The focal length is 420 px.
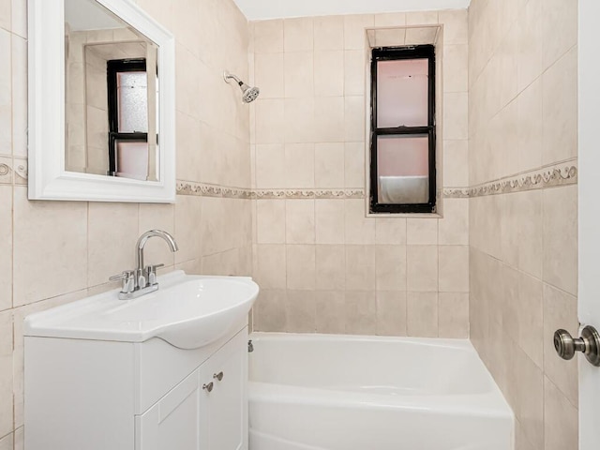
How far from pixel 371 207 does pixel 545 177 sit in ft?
5.28

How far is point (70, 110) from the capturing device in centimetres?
124

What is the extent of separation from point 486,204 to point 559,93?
1030 mm

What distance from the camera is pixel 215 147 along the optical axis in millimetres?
2297

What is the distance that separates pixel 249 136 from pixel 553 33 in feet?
6.40

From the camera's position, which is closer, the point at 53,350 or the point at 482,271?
the point at 53,350

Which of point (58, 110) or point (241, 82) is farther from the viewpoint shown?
point (241, 82)

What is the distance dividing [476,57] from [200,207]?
70.9 inches

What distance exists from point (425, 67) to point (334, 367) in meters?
2.18

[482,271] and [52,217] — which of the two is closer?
[52,217]

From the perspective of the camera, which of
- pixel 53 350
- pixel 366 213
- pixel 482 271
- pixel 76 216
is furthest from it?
pixel 366 213

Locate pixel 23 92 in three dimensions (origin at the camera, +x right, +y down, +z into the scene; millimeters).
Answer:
(-706, -339, 1078)

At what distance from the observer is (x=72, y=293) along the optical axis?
1252 mm

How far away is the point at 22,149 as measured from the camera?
1.07 metres

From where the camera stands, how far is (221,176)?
2.40 m

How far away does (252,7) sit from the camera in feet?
8.86

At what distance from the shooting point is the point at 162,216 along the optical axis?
5.78 feet

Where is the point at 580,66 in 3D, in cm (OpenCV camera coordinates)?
(52, -29, 77)

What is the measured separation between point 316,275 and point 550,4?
77.9 inches

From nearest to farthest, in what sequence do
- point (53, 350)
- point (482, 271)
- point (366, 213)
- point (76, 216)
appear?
point (53, 350) → point (76, 216) → point (482, 271) → point (366, 213)

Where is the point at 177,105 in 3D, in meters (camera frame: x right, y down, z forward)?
(-0.55, -0.53, 1.88)

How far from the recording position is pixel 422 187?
3020 millimetres

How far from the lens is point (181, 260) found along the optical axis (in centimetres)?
193
